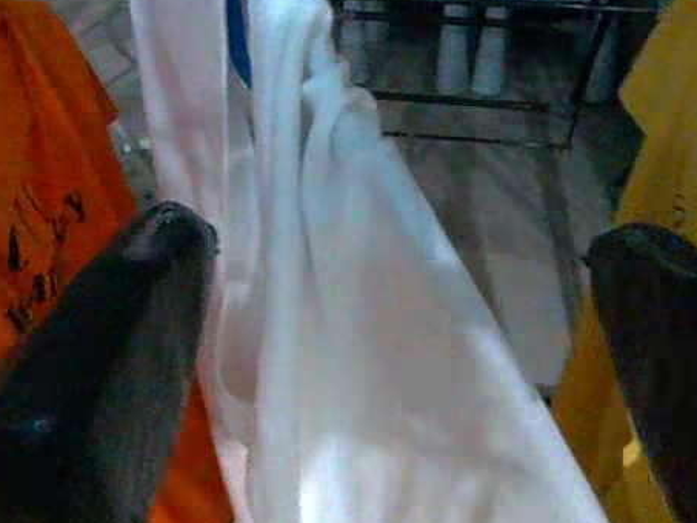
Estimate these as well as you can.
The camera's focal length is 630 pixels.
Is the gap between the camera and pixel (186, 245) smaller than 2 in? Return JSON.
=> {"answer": false}
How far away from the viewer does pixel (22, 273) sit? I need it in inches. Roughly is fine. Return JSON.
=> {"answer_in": 13}
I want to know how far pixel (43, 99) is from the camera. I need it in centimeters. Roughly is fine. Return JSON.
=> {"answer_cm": 35}
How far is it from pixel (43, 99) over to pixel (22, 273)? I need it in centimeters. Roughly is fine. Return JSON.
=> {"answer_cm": 10}
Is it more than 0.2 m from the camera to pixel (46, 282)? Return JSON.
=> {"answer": true}
